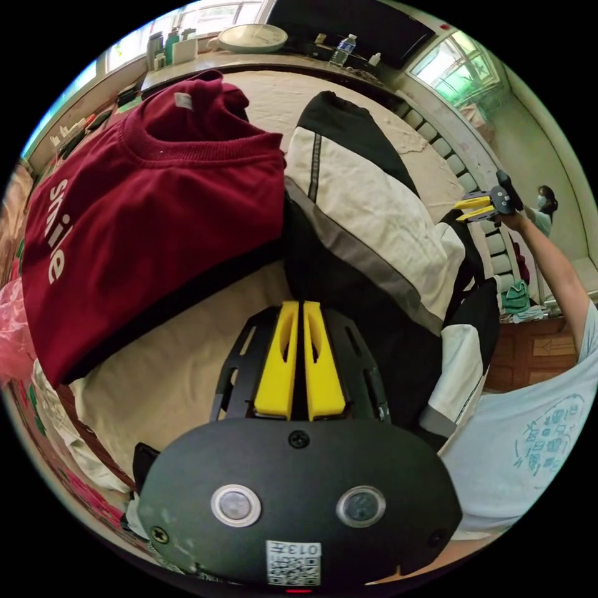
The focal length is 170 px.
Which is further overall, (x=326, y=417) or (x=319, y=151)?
(x=319, y=151)

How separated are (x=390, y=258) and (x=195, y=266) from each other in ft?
0.768

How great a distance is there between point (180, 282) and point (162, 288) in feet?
0.063

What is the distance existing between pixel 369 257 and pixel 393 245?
4.2cm

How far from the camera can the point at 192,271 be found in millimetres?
141

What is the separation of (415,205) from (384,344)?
0.231 metres

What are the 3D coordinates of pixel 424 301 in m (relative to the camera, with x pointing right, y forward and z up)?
(0.216, 0.262, 0.004)

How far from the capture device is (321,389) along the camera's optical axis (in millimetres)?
67

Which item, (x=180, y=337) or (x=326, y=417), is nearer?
(x=326, y=417)

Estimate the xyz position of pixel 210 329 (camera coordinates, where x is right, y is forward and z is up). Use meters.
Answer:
(-0.110, 0.193, -0.031)

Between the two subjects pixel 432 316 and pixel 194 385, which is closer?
pixel 194 385

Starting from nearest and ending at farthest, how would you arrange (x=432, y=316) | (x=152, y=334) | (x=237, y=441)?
(x=237, y=441) → (x=152, y=334) → (x=432, y=316)

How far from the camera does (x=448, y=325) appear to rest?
0.268m

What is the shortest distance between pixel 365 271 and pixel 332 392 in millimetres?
197

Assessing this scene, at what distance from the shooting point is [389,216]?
0.699 ft

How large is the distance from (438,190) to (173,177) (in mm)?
721

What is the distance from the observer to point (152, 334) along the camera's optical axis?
6.66 inches

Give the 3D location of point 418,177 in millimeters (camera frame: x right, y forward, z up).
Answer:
(360, 377, 389)

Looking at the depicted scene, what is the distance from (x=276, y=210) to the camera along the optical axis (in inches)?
5.08

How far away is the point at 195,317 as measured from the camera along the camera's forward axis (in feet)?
0.619

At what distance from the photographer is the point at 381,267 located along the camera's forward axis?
222 mm

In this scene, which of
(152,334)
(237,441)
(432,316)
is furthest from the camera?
(432,316)

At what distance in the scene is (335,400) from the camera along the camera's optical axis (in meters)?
0.063
